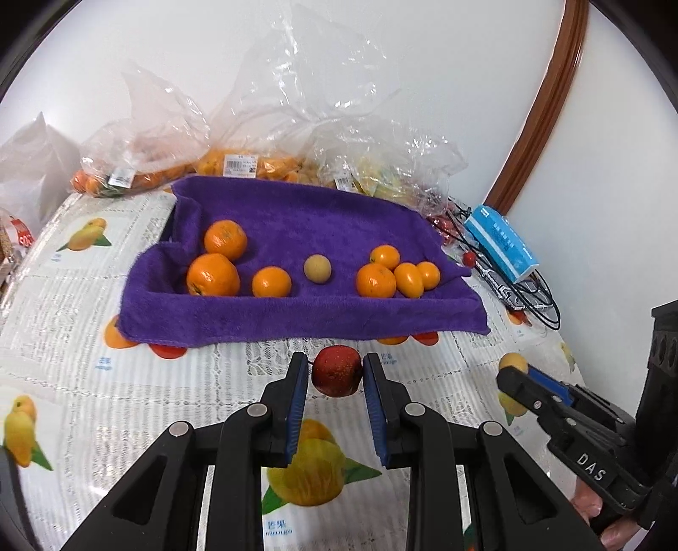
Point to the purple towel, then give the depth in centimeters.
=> (x=305, y=313), 20 centimeters
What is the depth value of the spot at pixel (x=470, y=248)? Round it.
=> 41 centimeters
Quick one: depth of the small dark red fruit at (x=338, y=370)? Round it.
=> 11 centimeters
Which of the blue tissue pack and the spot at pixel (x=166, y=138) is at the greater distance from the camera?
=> the blue tissue pack
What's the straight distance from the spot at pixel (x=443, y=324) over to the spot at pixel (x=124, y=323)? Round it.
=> 31 centimeters
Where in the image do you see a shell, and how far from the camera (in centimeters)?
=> not in the image
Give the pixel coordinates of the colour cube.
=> not in view
